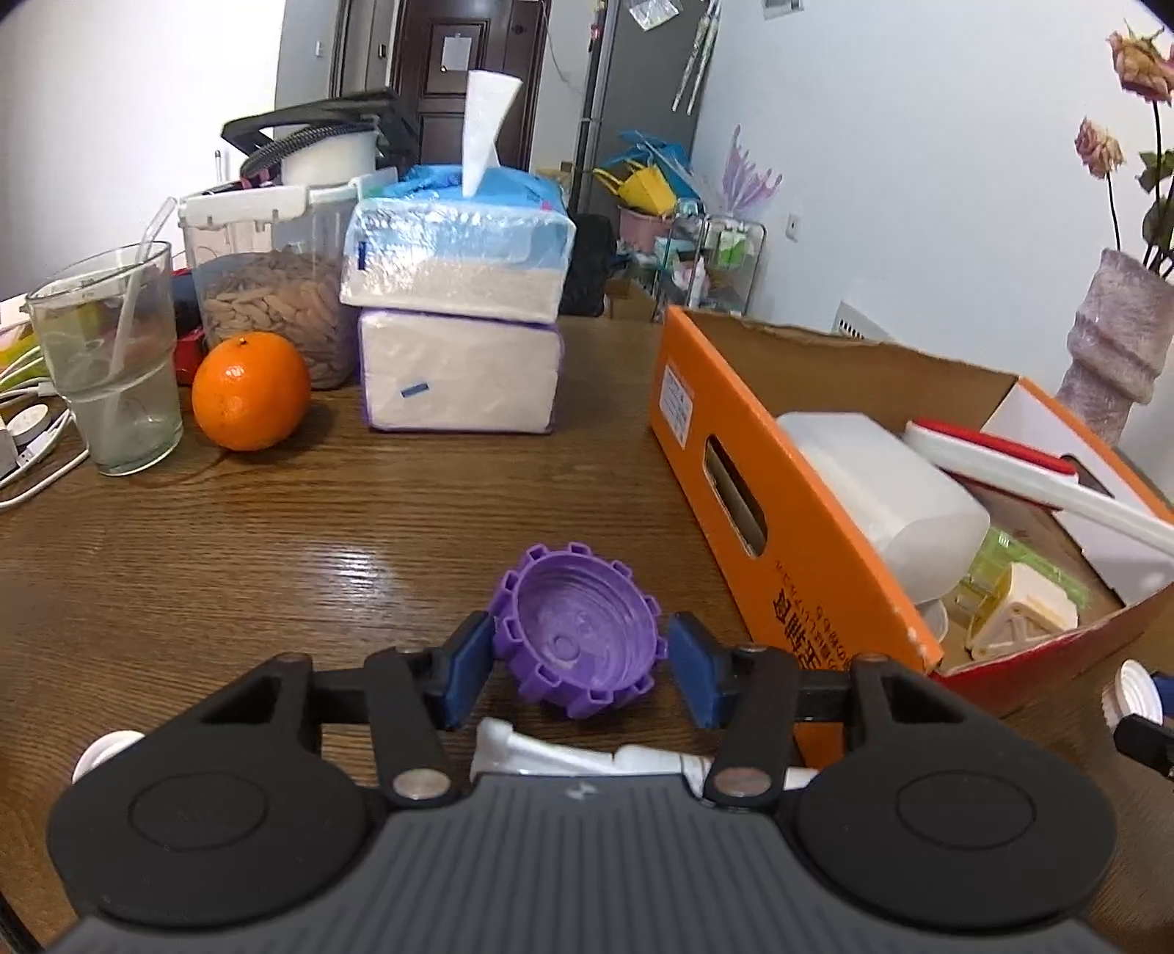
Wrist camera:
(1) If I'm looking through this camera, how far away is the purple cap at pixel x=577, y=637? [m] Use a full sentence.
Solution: In this image, the depth of the purple cap at pixel x=577, y=637 is roughly 0.16 m.
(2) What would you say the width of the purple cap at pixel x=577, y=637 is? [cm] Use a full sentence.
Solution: From the image, the width of the purple cap at pixel x=577, y=637 is estimated at 5 cm.
